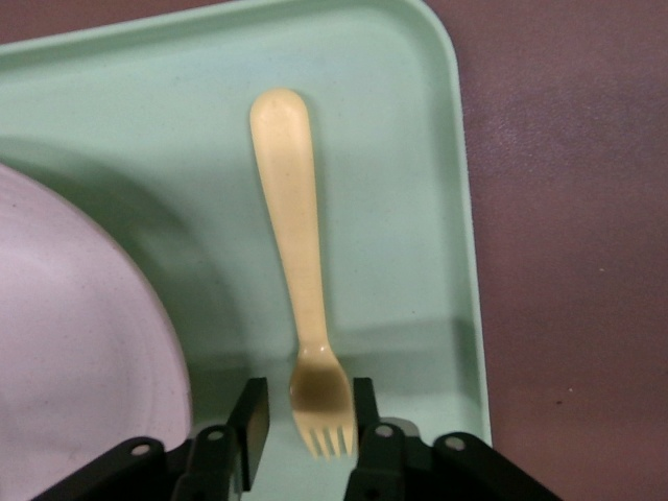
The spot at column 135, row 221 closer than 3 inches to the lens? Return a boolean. False
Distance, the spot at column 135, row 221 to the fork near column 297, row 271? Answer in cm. Around 7.0 centimetres.
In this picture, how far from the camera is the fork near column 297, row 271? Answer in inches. Around 6.0 inches.
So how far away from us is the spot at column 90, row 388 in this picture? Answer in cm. Around 17.3 centimetres.
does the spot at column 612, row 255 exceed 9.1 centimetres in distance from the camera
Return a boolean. True
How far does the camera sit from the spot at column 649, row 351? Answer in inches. Around 6.7 inches.
